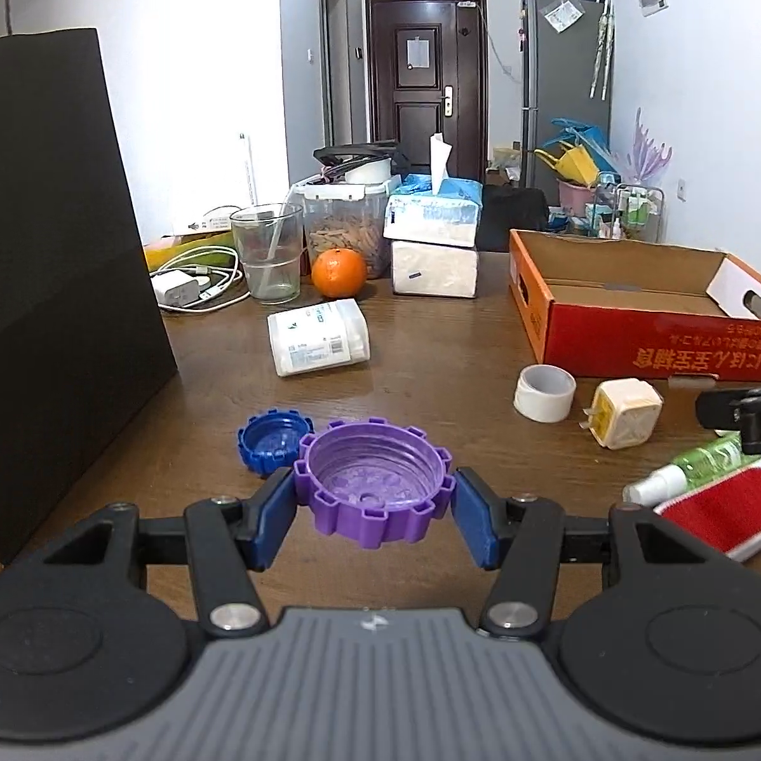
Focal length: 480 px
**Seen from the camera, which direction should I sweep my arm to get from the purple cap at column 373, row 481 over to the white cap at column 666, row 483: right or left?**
Right

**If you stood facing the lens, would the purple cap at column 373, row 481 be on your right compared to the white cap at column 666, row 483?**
Yes

